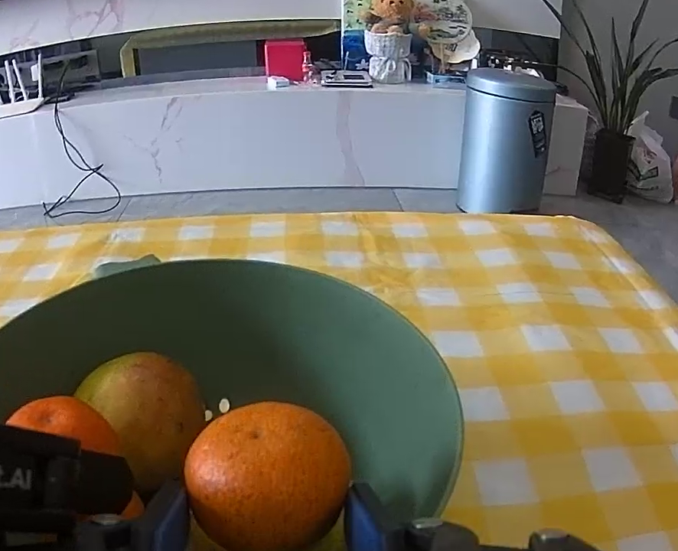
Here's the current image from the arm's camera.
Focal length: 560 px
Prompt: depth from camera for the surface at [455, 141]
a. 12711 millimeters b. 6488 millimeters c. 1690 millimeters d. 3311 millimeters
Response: c

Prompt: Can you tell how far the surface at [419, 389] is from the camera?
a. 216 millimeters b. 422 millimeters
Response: a

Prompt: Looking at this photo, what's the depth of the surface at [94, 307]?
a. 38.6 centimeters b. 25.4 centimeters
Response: b

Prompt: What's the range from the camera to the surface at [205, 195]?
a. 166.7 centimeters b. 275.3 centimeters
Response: a

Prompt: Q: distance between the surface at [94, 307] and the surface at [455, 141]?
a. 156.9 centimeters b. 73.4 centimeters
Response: a

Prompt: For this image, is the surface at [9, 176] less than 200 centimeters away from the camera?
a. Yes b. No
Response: a

